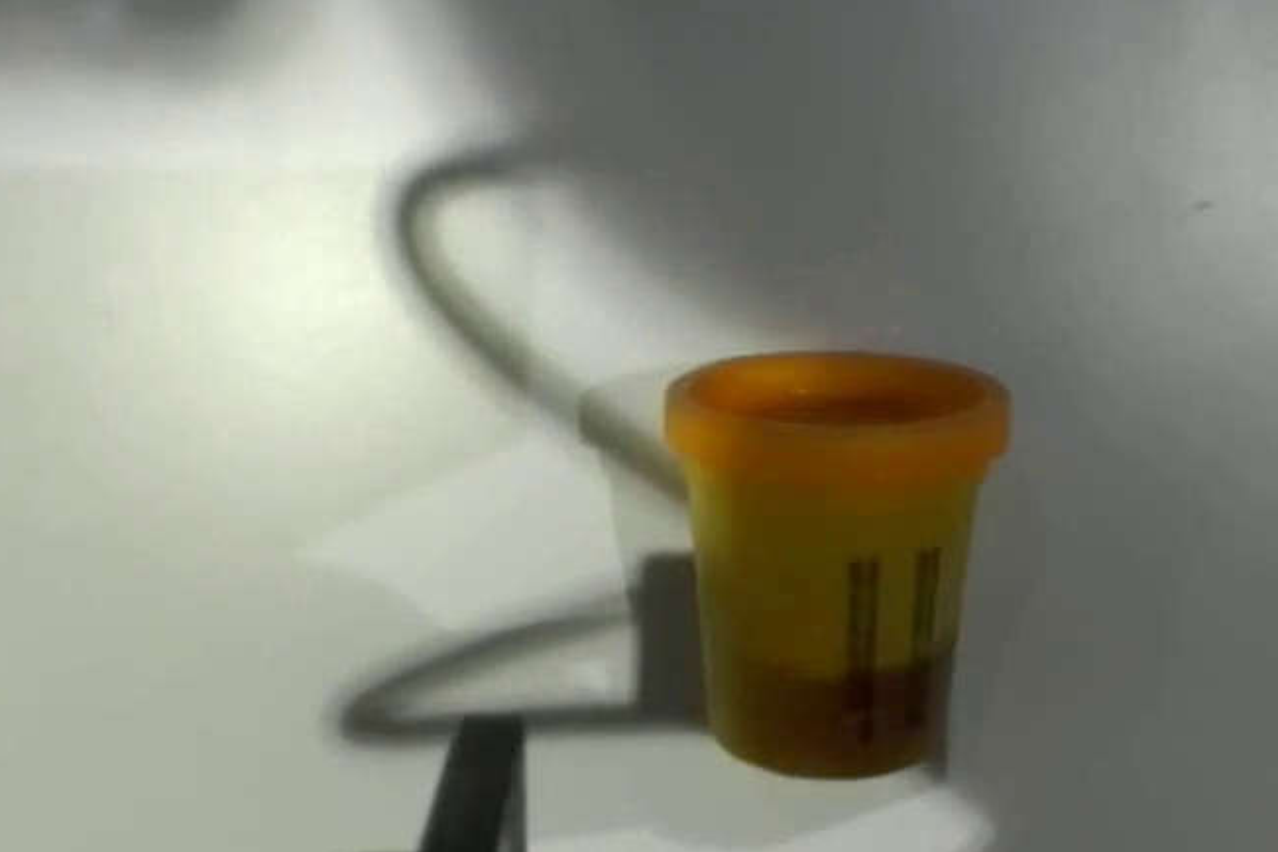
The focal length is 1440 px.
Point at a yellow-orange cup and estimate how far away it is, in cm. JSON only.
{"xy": [834, 441], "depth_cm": 20.0}
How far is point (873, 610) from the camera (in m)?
0.211
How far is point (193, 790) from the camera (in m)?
0.260
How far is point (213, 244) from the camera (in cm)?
23.7
